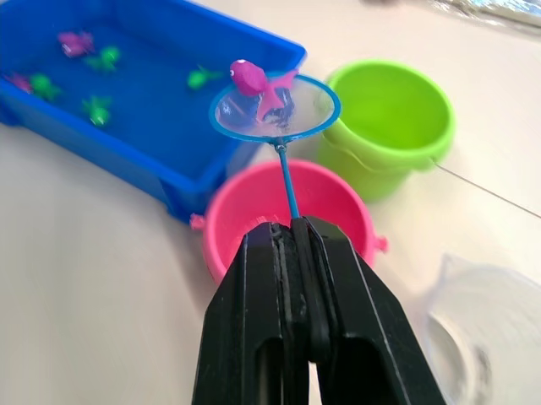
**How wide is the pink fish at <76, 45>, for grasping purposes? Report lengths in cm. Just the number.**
3.3

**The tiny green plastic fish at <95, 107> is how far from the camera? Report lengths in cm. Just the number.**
34.8

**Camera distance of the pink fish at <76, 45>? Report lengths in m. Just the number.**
0.380

